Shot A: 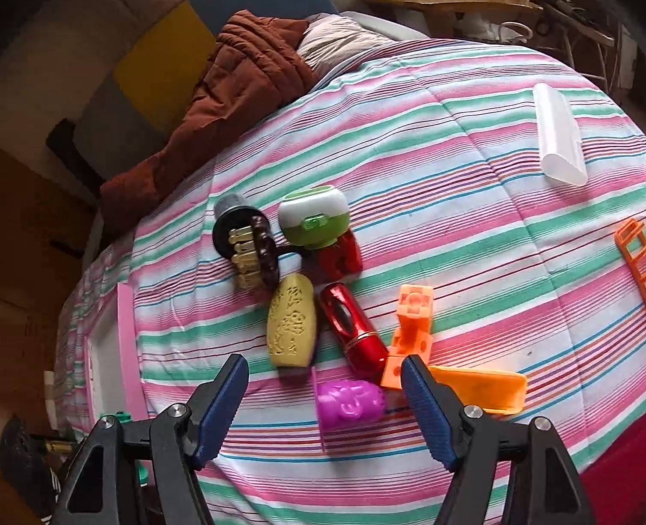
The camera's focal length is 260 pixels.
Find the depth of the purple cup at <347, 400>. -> 14.1cm.
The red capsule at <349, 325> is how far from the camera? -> 17.3cm.
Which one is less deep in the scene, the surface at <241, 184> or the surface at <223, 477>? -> The surface at <223, 477>.
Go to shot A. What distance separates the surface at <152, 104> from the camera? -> 66.0cm.
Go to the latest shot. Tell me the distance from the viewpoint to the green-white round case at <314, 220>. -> 17.3cm.
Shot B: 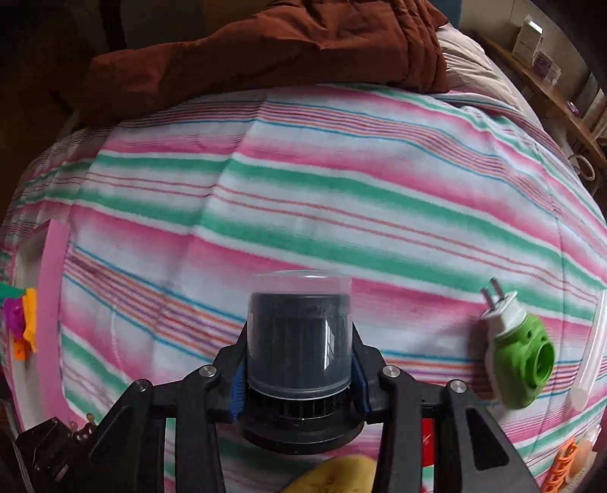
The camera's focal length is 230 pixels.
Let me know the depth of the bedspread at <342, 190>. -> 14.5cm.
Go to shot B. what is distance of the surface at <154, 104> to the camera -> 17.6cm.
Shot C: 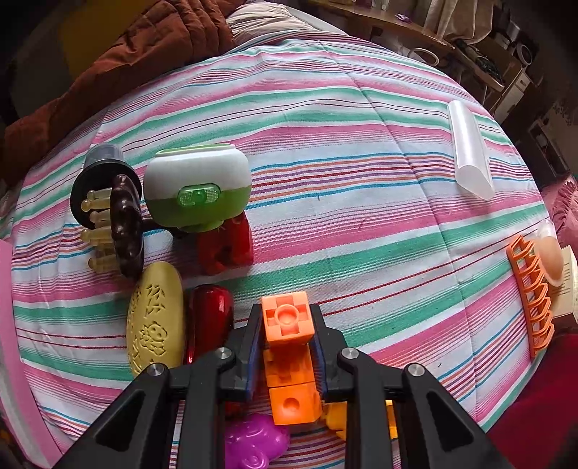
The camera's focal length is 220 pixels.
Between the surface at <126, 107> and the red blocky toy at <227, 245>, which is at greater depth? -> The surface at <126, 107>.
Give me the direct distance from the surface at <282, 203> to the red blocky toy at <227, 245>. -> 5.9cm.
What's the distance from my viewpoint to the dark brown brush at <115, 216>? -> 9.9cm.
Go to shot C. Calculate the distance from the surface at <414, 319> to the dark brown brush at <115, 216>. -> 20.8cm.
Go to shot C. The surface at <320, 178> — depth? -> 17.3cm.
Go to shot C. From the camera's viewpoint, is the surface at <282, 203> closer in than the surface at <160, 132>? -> Yes.
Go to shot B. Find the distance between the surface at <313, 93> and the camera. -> 17.5cm.
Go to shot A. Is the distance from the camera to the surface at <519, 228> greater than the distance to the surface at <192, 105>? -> No.
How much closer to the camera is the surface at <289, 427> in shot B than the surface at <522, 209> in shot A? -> 10.4cm.
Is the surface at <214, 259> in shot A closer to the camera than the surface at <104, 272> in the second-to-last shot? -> No.
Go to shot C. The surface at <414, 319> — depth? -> 13.7cm.
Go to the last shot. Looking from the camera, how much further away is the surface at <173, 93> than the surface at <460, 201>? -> 4.8cm.
